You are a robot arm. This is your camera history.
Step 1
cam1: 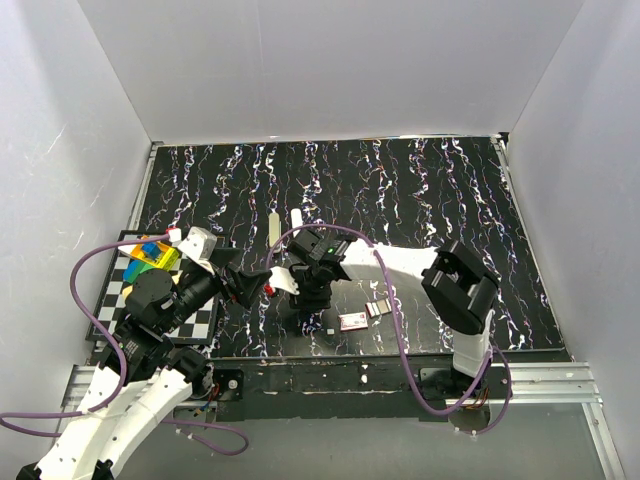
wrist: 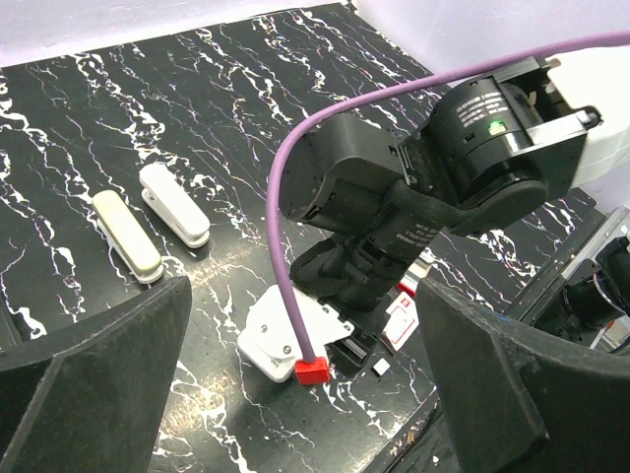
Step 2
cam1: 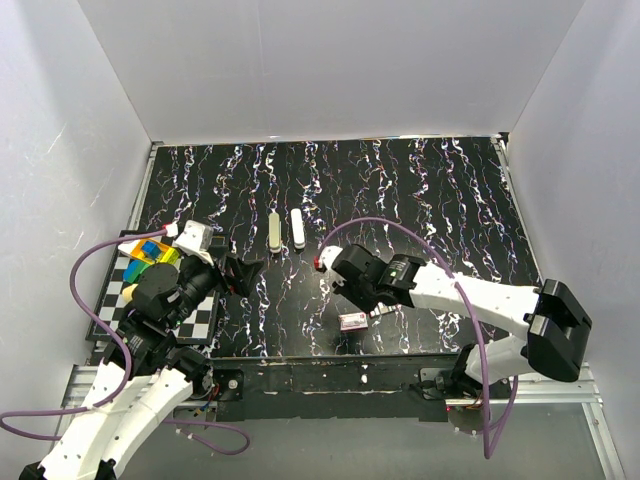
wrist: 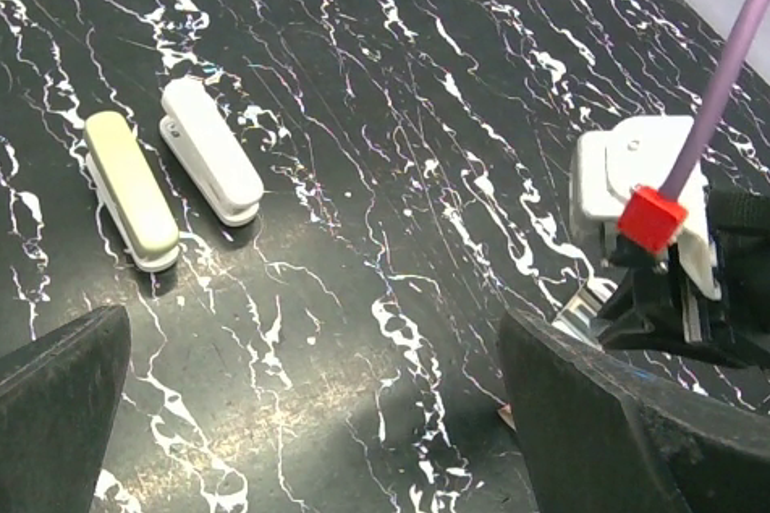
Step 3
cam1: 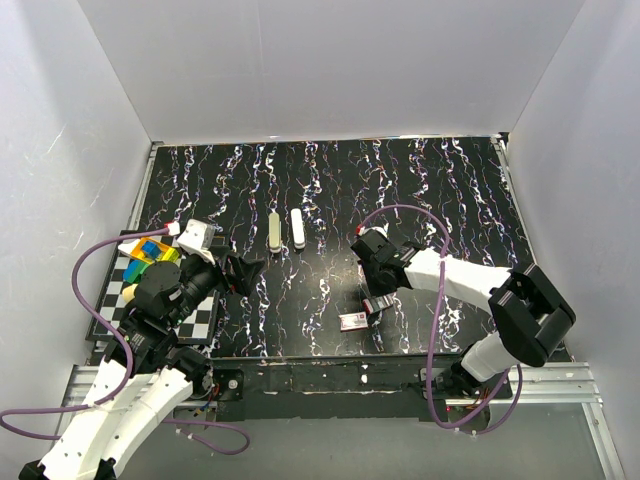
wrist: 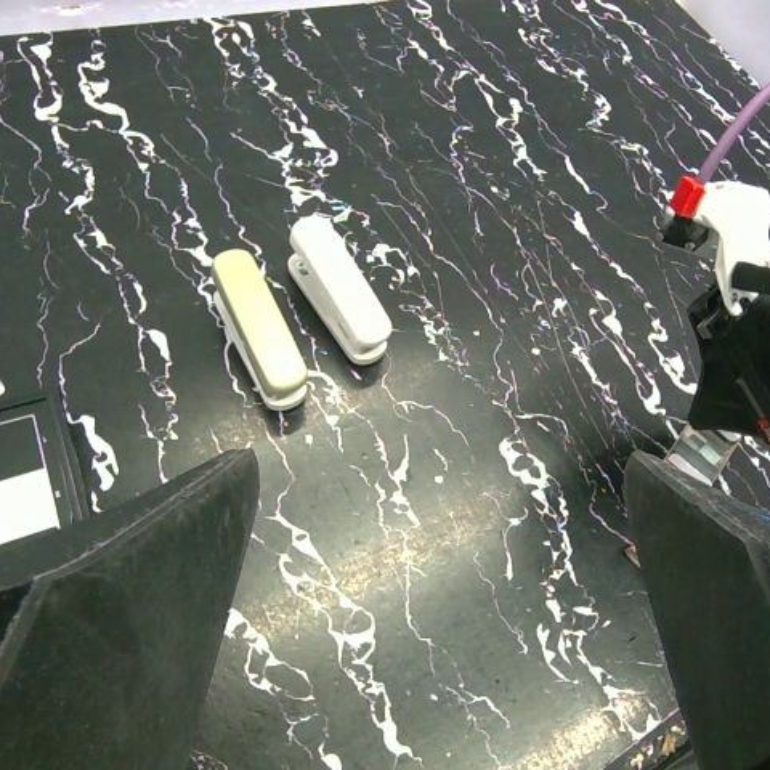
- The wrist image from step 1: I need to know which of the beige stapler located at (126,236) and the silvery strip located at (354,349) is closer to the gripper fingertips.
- the silvery strip
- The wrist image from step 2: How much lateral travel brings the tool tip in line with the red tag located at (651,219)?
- right: 0.116 m
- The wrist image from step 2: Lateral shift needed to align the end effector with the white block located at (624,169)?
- right: 0.119 m
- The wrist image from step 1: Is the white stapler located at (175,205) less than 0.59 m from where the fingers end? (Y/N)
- Y
